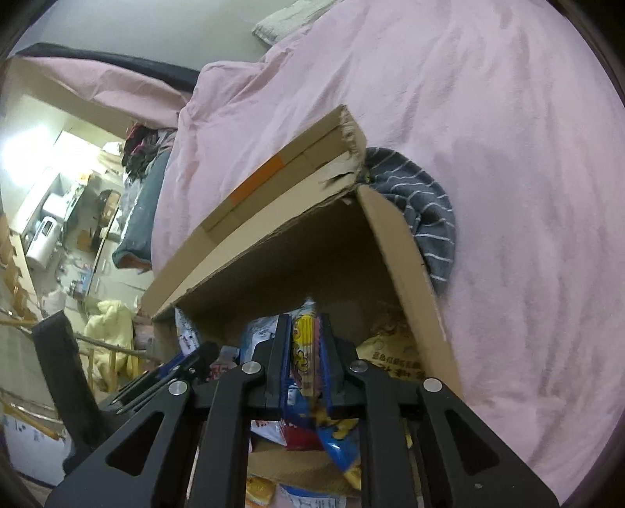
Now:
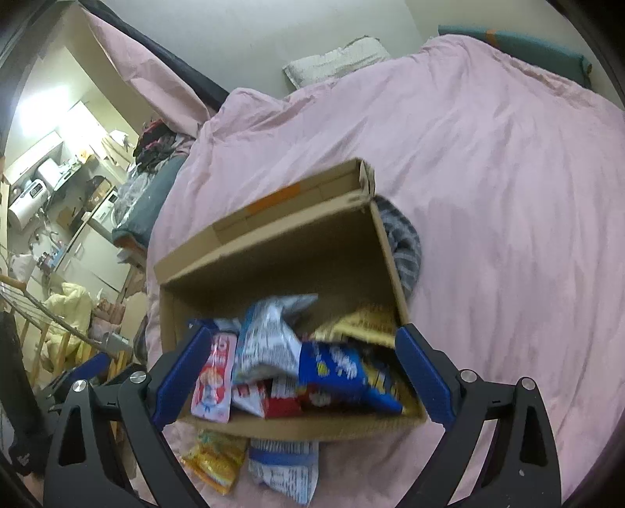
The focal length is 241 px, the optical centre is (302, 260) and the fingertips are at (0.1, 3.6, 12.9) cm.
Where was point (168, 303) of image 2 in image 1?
[166, 337]
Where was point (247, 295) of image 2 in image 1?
[256, 309]
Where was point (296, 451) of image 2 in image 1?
[318, 493]
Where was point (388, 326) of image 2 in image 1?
[414, 359]
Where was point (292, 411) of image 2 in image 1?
[309, 442]
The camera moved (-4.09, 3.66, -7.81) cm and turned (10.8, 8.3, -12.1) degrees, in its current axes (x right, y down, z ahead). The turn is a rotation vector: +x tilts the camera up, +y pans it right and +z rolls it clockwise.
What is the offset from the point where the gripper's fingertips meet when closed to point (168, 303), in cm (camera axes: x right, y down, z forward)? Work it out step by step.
Match in image 1: (166, 337)
Lens distortion: too large to triangulate
Depth ≈ 28.2 cm
Right of the camera ≈ -17.8 cm
Down from the camera ≈ 5.7 cm
From the fingertips = (right, down, depth) - fingertips = (-17.8, 5.7, 28.2) - (0.1, 3.6, 12.9) = (-17.9, 2.1, 15.3) cm
Would closing now pinch that exact spot? no
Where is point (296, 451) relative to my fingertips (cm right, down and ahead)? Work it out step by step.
Match in image 1: (318, 493)
Lens distortion: too large to triangulate
Depth ≈ 18.7 cm
Right of the camera ≈ -0.6 cm
Down from the camera ≈ 19.2 cm
From the fingertips = (right, down, depth) - fingertips = (-0.6, 19.2, 18.7) - (0.1, 3.6, 12.9) = (-0.7, 15.6, 5.8) cm
Would closing now pinch that exact spot? no
